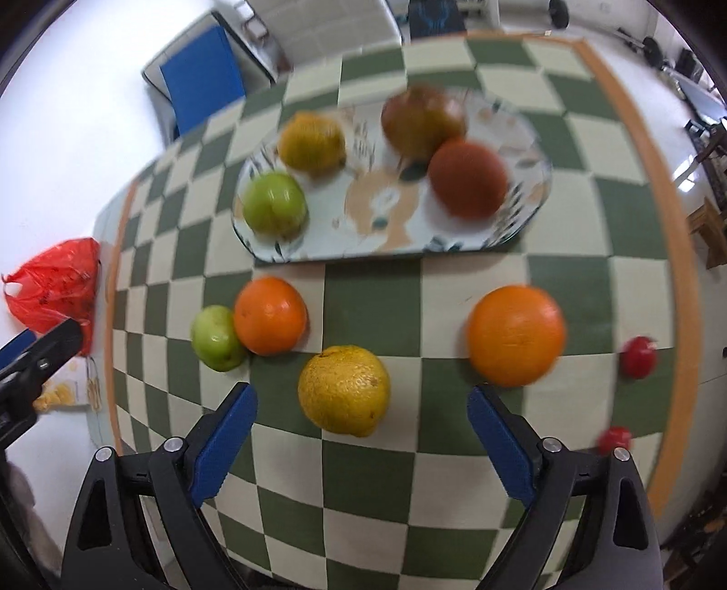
**how far away is point (208, 245) from the camera in this shot
Report lengths in centimetres.**
28.8 cm

**what is the distance from camera to point (121, 286) minus the distance to point (508, 415)
Report lengths in centimetres.**
29.3 cm

**How far into the scene is point (331, 182), counting from the camera (centimetres)?**
23.0 cm

